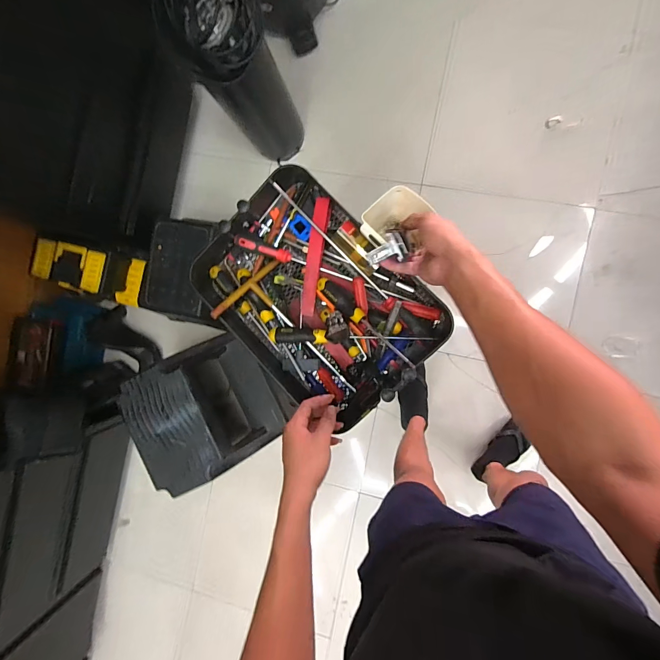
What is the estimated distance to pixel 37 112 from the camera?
33.89 inches

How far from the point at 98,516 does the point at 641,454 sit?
182.9cm

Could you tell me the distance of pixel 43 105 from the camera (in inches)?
34.26

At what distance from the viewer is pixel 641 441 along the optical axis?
258 millimetres

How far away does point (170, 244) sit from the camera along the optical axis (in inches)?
48.03

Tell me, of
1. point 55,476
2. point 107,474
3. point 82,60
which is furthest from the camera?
point 107,474

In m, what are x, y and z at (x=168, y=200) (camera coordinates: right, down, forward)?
(-0.630, -0.507, 1.360)

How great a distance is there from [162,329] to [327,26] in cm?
137.0

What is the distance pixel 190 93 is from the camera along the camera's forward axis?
1.28 meters

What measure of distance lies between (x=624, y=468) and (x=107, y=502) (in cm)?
182.5

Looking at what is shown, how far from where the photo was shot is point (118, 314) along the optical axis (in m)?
1.51

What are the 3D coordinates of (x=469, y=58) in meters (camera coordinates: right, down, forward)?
(0.509, -0.998, 1.258)

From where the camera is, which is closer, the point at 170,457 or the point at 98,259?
the point at 170,457

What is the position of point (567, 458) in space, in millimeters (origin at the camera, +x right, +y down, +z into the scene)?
(190, 102, 291)

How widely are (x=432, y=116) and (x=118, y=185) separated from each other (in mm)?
1125

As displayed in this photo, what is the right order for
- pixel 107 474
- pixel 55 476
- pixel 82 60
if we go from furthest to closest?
pixel 107 474, pixel 55 476, pixel 82 60

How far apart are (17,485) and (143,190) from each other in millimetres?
991

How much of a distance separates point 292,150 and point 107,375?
43.93 inches

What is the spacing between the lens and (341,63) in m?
1.33

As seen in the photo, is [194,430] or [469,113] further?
[469,113]

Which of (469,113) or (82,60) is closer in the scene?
(82,60)

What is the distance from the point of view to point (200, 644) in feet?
5.38

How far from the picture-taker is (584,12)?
1218 millimetres
